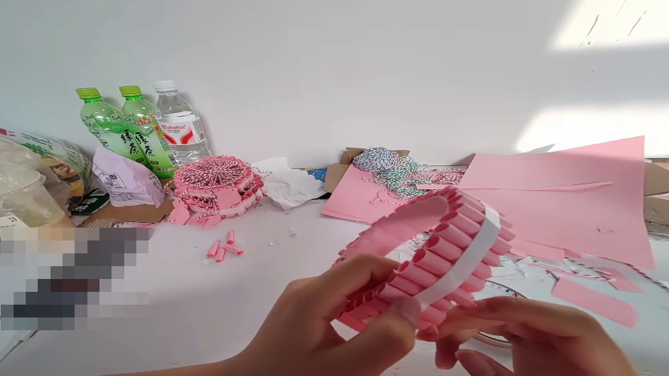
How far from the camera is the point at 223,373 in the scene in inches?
3.67

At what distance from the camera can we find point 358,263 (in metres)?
0.120

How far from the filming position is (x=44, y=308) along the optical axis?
0.204 metres

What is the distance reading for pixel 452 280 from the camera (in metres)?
0.112

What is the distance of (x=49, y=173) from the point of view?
1.005 ft

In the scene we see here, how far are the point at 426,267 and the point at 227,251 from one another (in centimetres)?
26.4

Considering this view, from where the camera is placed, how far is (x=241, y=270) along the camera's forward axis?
0.910 ft

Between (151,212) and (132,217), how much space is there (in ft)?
0.095

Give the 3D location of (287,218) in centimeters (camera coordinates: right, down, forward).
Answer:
(-7.2, 6.3, 38.4)

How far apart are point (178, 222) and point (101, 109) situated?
0.982ft

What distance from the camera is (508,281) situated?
291mm

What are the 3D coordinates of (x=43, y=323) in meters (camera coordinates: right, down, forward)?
(-0.306, 0.188, 0.200)

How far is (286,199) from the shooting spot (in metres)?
0.430

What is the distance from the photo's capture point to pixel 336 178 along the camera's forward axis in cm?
50.0

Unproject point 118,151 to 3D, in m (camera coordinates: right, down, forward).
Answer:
(-0.395, -0.092, 0.431)

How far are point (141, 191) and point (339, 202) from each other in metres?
0.308

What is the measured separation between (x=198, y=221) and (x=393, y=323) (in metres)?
0.348

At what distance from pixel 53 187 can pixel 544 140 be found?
2.972 ft
